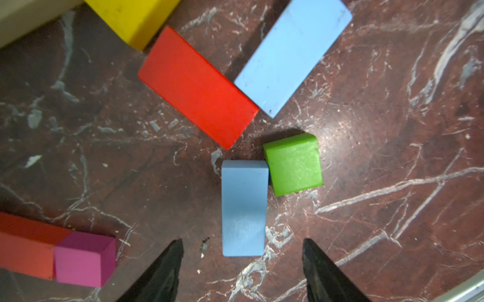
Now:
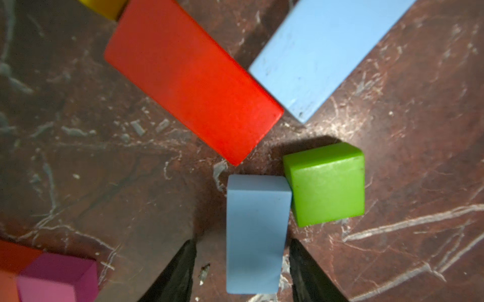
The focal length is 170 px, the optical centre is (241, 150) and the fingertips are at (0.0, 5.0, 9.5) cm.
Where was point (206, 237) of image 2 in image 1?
[206, 213]
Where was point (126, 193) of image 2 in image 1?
[143, 178]
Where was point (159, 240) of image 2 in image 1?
[168, 217]
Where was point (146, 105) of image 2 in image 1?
[162, 109]
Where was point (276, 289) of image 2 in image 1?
[265, 259]
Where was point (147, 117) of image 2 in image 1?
[162, 118]
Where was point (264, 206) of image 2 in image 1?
[249, 179]
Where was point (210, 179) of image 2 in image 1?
[209, 165]
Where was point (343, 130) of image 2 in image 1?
[305, 124]
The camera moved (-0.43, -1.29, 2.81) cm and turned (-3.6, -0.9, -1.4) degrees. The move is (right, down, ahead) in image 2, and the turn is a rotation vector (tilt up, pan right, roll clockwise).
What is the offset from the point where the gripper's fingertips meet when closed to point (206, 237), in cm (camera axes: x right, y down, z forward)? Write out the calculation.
In image 1: (206, 213)
Lens distortion: small
Corrected for the turn = (206, 213) rotated by (3.6, 0.9, 1.4) degrees = (208, 200)
Shift in y = 200 - 237 = -37 px
Pixels from centre = 200 - 150 = 50 px
Depth = (focal length * move down - pixels from centre * move ahead) / shift = (170 * (-1.29) - 50 * 2.81) / (-37) = (-219.3 - 140.5) / (-37) = -359.8 / (-37) = 9.7 cm
Right of the camera: about -2.0 cm
Down from the camera: about 4.6 cm
Offset = (right, down, depth) - fingertips = (-2.0, 4.6, 9.7) - (0.0, 5.0, 9.5) = (-2.0, -0.4, 0.2) cm
If I closed now, would that point be between the fingertips? maybe
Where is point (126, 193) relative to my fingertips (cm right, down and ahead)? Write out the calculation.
In image 1: (143, 178)
Lens distortion: small
Corrected for the turn = (143, 178) rotated by (3.6, 0.9, 1.4) degrees = (147, 165)
Shift in y = 165 - 193 = -28 px
Pixels from centre = 165 - 150 = 15 px
Depth = (focal length * move down - pixels from centre * move ahead) / shift = (170 * (-1.29) - 15 * 2.81) / (-28) = (-219.3 - 42.15) / (-28) = -261.45 / (-28) = 9.3 cm
Right of the camera: about -6.3 cm
Down from the camera: about 2.2 cm
Offset = (right, down, depth) - fingertips = (-6.3, 2.2, 9.3) - (0.0, 5.0, 9.5) = (-6.3, -2.8, -0.2) cm
If I closed now, would that point be between the fingertips? no
